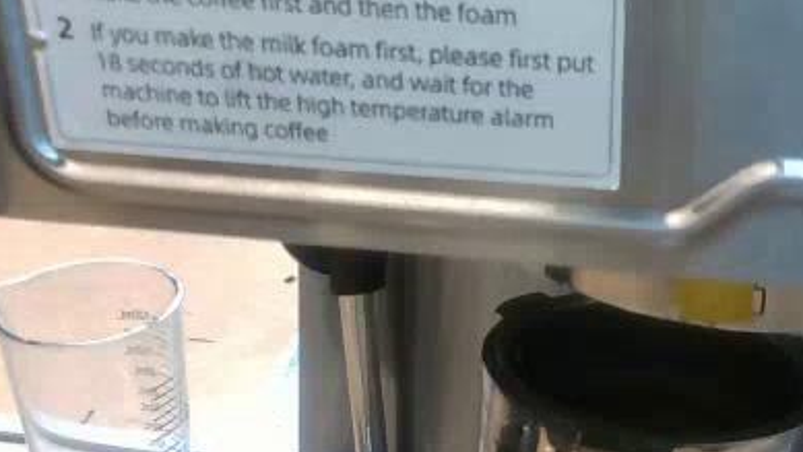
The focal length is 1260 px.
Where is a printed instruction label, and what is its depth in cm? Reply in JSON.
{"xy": [184, 56], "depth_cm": 15.1}
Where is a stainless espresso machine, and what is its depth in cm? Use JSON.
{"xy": [707, 126], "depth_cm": 14.6}
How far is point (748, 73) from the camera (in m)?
0.142
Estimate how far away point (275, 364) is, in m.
0.549
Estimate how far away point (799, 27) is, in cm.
13.9
